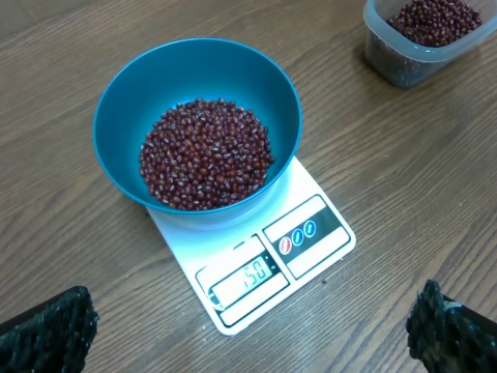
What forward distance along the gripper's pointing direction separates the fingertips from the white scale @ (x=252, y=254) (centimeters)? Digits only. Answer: 18.0
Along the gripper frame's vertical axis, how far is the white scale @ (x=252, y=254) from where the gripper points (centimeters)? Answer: down by 11.8
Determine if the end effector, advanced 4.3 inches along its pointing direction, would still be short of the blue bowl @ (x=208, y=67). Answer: Yes
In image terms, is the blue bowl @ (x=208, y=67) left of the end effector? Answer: Yes
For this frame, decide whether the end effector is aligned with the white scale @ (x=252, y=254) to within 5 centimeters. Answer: No
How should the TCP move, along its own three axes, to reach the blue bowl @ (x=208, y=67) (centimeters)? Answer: left by 4.8, then up by 3.4, then forward by 26.9
